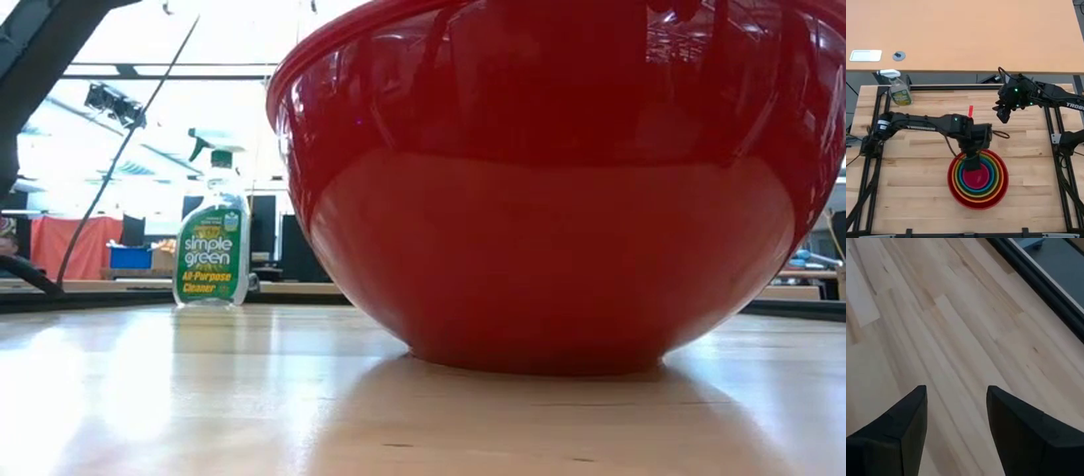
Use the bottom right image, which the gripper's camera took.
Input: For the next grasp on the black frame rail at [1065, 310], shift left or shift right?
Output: right
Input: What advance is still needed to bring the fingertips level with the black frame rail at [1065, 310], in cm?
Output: 24.3 cm
